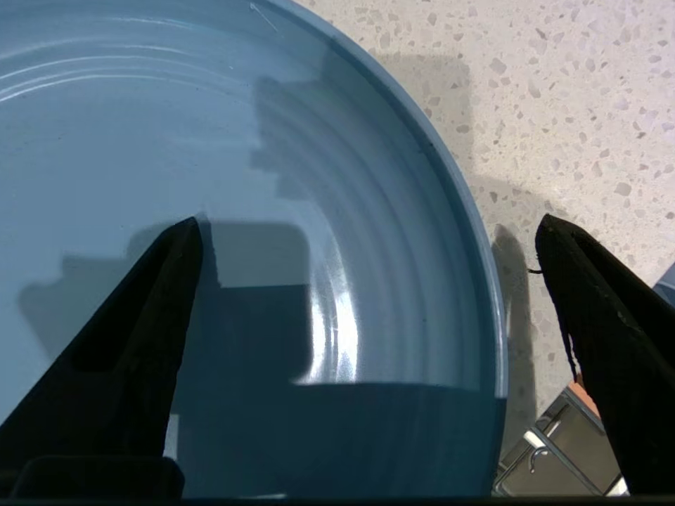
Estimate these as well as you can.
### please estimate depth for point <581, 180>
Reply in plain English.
It's roughly 141mm from the lens.

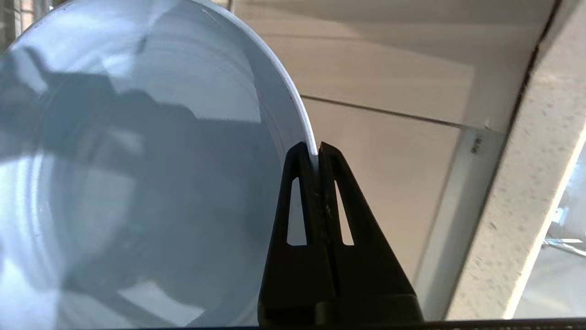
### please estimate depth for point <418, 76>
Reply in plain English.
It's roughly 255mm from the lens.

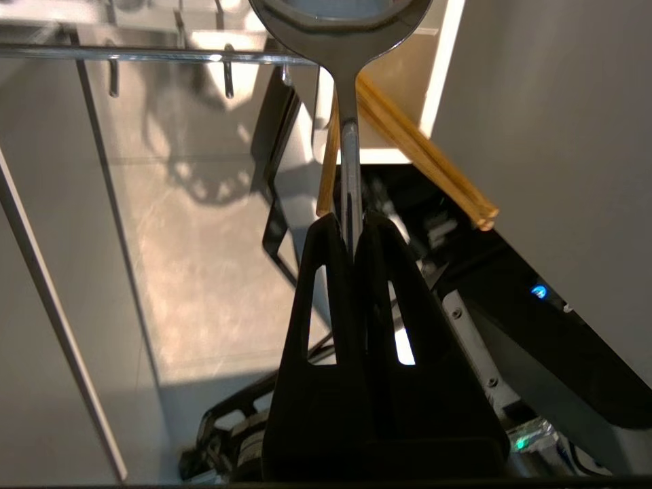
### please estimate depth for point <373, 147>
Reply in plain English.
It's roughly 289mm from the lens.

